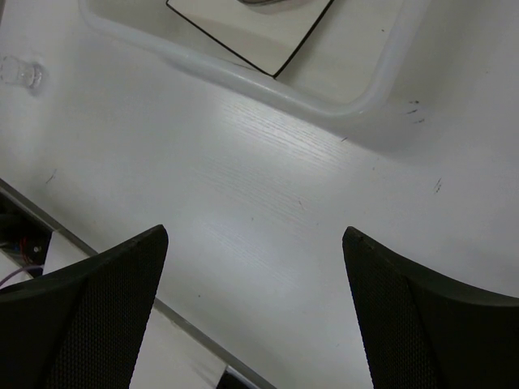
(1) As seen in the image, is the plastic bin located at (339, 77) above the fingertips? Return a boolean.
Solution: True
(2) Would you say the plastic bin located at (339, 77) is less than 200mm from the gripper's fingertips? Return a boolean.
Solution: False
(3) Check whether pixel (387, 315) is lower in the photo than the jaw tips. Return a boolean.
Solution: True
